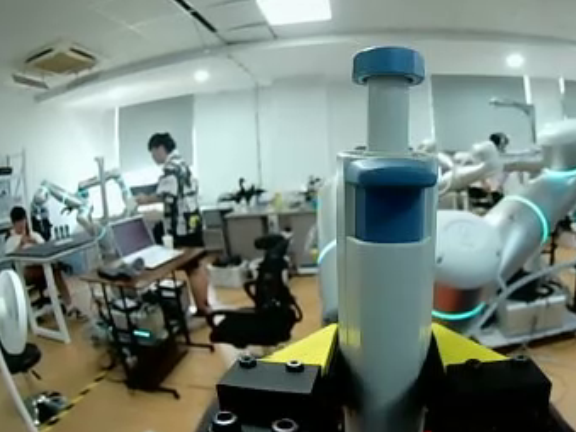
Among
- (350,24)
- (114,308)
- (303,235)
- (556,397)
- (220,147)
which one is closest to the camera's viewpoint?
(556,397)

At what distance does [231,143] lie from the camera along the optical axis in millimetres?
5368

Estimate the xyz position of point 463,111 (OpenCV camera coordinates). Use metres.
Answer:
(2.553, -1.566, 4.741)

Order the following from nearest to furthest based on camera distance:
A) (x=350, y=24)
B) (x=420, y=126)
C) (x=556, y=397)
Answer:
(x=556, y=397) → (x=350, y=24) → (x=420, y=126)

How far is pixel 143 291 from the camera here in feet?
9.42

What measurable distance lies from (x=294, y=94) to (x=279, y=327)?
156.03 inches

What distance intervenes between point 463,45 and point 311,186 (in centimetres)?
239.7

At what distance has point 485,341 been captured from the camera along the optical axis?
6.198ft

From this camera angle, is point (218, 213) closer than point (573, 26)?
No

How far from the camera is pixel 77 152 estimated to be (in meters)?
5.06

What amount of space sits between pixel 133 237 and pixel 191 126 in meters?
3.67

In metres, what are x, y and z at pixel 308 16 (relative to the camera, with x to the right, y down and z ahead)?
(0.100, -1.797, 2.925)

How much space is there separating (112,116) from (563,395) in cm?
710.1

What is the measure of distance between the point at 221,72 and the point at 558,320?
449.1 cm

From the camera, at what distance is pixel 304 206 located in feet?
14.07

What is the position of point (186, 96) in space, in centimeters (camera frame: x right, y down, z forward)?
(-173.1, -186.6, 548.4)

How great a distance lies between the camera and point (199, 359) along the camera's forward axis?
235.4cm

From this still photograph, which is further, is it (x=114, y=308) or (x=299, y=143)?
(x=299, y=143)

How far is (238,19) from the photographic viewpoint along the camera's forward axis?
300.7 cm

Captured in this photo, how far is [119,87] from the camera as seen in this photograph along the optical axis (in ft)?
14.43

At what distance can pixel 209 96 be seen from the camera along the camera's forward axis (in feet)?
17.61

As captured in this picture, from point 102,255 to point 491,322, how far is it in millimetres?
2880

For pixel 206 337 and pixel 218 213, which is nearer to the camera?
pixel 206 337
